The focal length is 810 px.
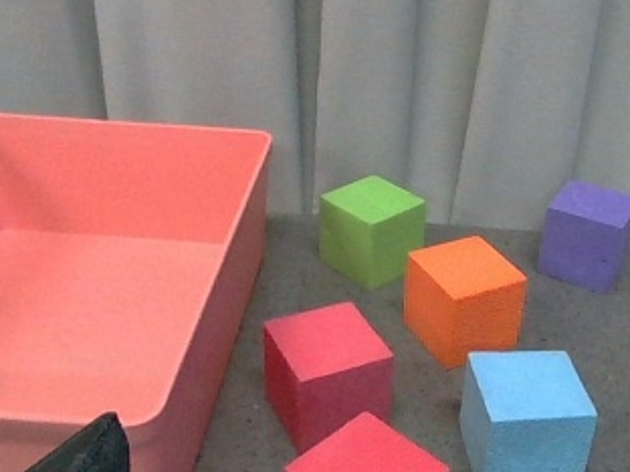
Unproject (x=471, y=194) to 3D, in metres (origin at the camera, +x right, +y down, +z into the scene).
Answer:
(0.138, -0.036, 0.703)

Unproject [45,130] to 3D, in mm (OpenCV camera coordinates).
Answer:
(-207, -81, 651)

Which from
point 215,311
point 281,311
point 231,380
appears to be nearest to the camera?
point 215,311

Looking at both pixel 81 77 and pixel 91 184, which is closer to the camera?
pixel 91 184

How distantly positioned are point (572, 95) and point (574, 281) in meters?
0.150

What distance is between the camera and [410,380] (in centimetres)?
53.3

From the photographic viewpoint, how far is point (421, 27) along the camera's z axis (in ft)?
2.139

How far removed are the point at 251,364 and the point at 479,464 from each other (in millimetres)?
176

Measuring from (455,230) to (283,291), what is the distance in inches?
7.04

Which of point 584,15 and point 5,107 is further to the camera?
point 5,107

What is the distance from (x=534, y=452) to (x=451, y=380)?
0.112m

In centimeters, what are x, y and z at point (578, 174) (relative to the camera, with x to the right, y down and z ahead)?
(23.1, -5.4, 69.4)

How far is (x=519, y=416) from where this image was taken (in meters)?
0.416

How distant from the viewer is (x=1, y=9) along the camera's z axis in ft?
2.221

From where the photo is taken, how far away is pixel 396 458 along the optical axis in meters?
0.389

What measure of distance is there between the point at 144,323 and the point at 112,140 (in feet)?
0.506

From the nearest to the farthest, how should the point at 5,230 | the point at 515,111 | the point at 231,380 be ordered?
the point at 231,380 → the point at 515,111 → the point at 5,230

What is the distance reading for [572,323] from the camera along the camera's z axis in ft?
1.945

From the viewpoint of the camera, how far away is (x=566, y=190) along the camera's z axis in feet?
2.128

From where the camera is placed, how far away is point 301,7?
2.178 ft

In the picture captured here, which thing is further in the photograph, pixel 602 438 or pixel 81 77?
pixel 81 77

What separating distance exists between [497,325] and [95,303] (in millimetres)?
293

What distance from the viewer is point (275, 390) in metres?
0.491
